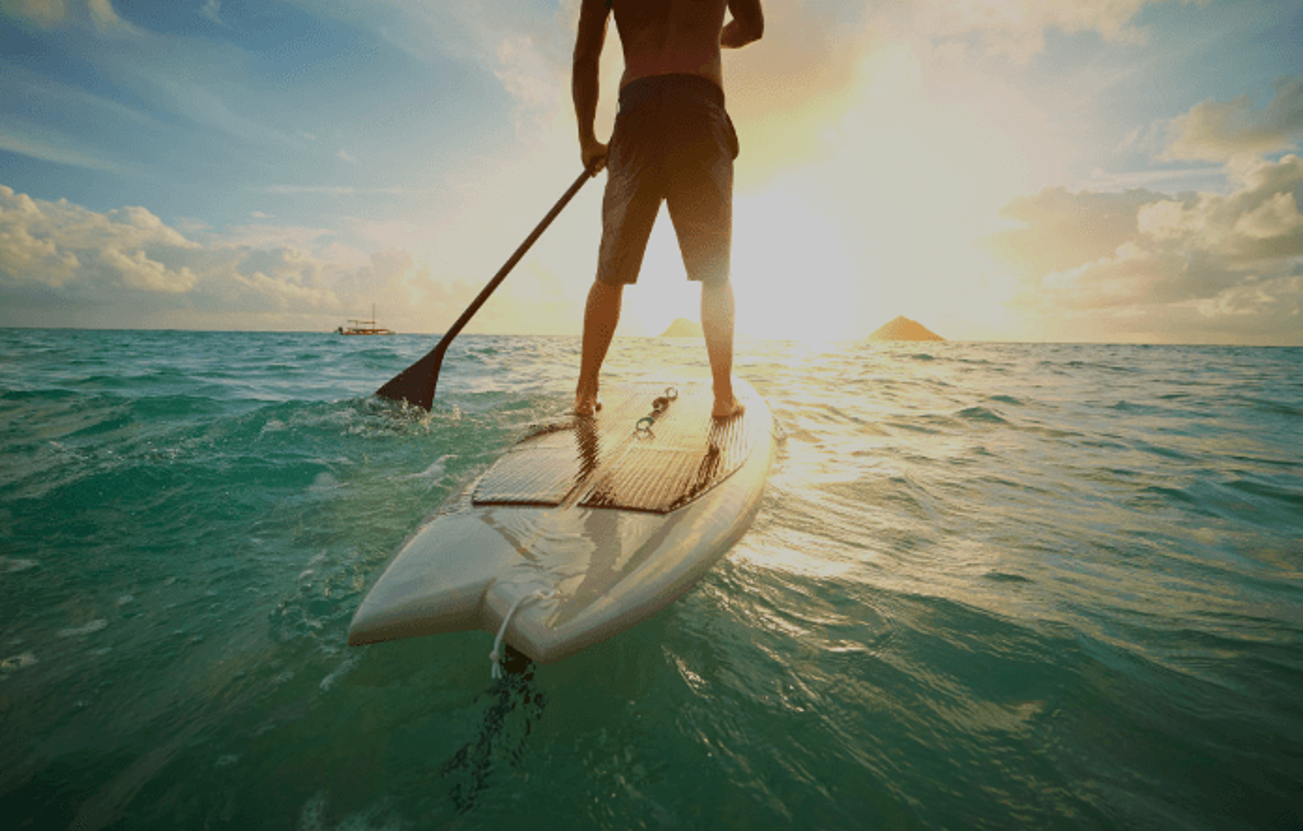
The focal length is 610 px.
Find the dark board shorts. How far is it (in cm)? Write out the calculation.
Position in the image: (671, 173)
Edge pixels: (635, 281), (680, 75)
Apparent size = sqrt((680 - 635)**2 + (281 - 75)**2) = 211 px
Real size ~ 54.0 cm
Depth = focal length * real size / apparent size = 610 * 54.0 / 211 = 156.1 cm
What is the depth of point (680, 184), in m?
1.579
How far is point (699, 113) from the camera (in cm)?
152.1
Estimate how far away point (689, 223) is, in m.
1.600
